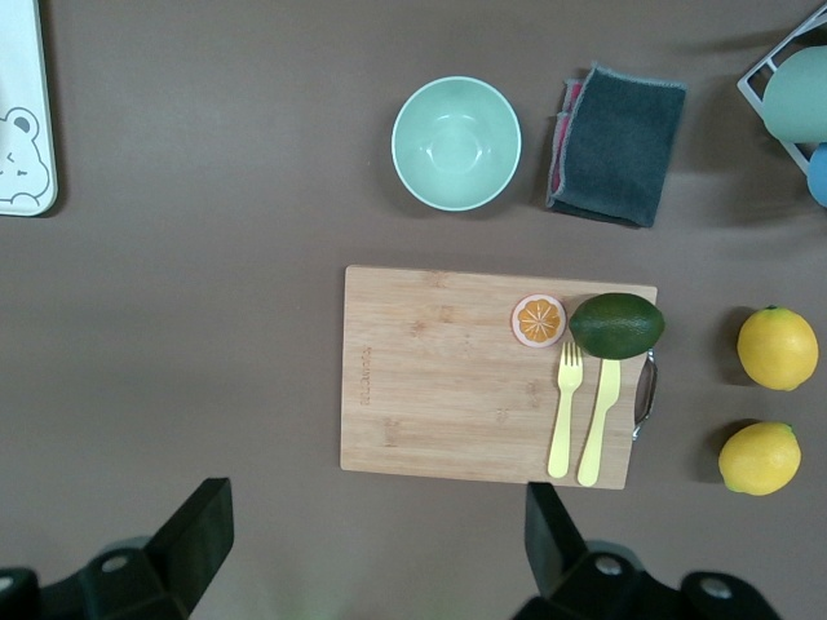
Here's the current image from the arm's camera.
How much does the wrist need to advance for the fingertips to be even with the cutting board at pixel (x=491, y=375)? Report lengths in centimetres.
37.9 cm more.
So is the cutting board left of the fingers, or right of them?
Right, that's it.
